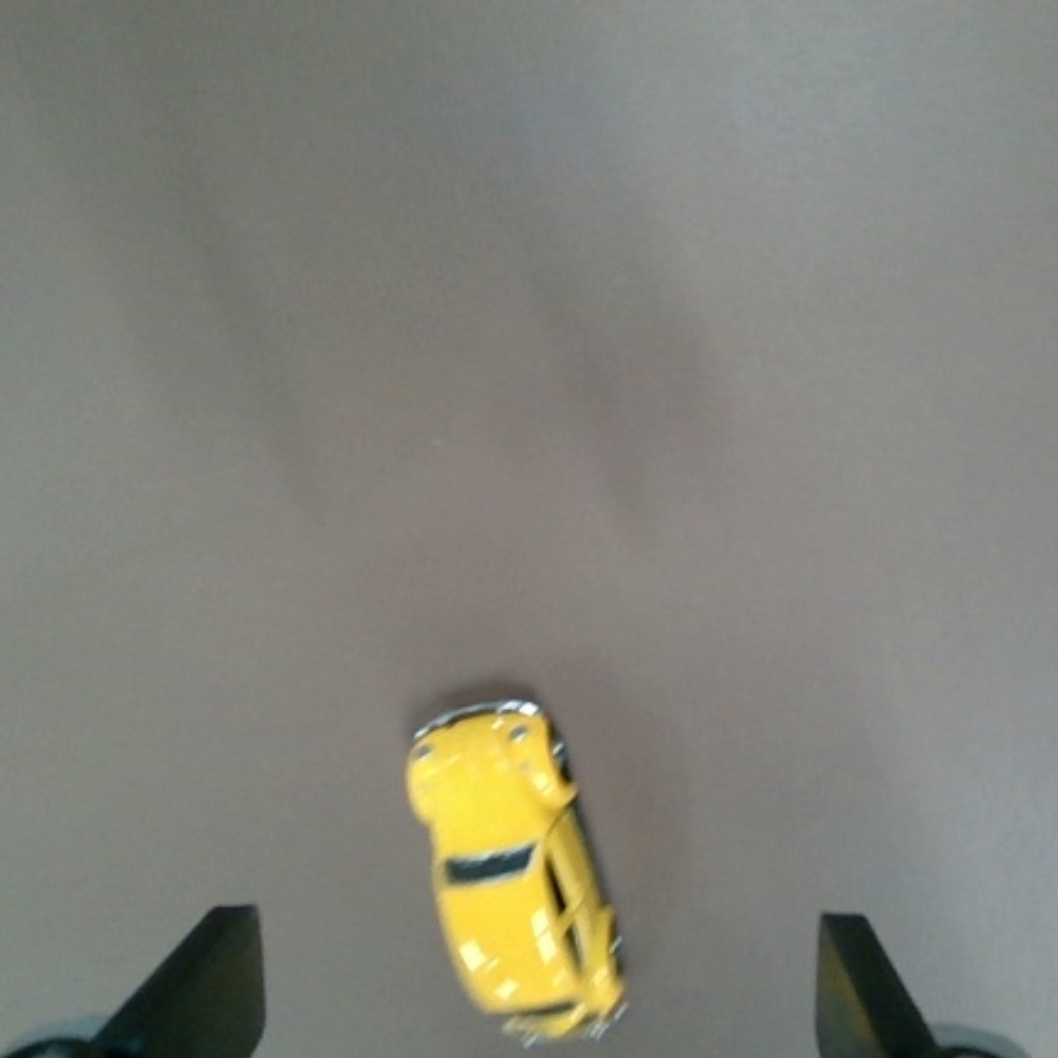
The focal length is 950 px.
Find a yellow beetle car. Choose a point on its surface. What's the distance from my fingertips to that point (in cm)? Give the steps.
Where the fingertips would meet: pixel (548, 932), depth ≈ 16.4 cm
Yellow beetle car: pixel (525, 912), depth ≈ 27.3 cm
Forward = object depth − fingertip depth = 27.3 − 16.4 = 10.9 cm
Right of the fingertips ≈ -1.4 cm
Down from the fingertips ≈ 3.4 cm
Distance = √(forward² + right² + down²) = √(10.9² + (-1.4)² + 3.4²) = 11.5 cm
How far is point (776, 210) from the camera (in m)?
0.255
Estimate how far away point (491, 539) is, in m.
0.288
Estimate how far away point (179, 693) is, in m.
0.316
